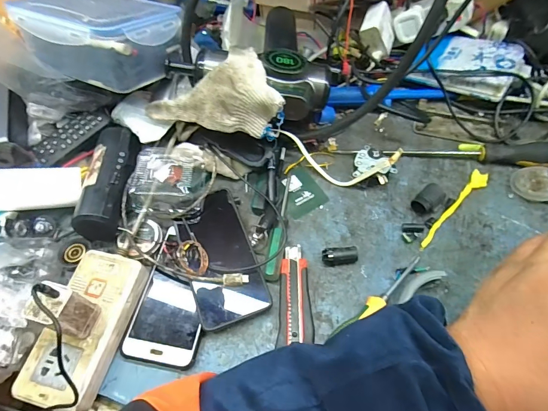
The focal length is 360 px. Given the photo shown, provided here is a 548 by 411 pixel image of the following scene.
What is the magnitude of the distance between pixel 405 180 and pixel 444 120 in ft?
0.41

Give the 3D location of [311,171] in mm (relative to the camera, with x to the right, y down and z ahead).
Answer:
(51, -46, 482)

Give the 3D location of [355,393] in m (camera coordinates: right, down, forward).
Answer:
(0.052, 0.119, 0.225)

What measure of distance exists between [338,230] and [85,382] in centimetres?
30.5

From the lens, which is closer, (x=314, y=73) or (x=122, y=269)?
(x=122, y=269)

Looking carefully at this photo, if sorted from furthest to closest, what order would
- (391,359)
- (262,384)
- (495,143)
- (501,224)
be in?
1. (495,143)
2. (501,224)
3. (262,384)
4. (391,359)

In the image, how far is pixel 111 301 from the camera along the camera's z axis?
35.9 centimetres

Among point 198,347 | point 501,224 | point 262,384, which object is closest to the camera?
point 262,384

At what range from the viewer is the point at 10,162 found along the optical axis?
1.405 feet

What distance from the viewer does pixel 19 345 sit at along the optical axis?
1.143 feet

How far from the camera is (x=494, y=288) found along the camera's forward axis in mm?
245

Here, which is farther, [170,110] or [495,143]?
[495,143]

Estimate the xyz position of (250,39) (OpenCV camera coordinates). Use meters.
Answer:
(-0.038, -0.270, 0.577)

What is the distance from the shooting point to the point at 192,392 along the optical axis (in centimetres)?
27.3

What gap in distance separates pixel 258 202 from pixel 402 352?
10.21 inches

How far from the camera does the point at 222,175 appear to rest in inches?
18.71

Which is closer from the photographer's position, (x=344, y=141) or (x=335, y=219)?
(x=335, y=219)

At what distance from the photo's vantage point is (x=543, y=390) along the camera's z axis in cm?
19.9

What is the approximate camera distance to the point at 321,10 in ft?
1.82

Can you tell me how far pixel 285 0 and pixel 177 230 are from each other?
41.8 cm

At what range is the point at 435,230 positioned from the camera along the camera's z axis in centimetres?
41.9

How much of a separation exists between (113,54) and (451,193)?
1.464 feet

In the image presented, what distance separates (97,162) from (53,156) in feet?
0.31
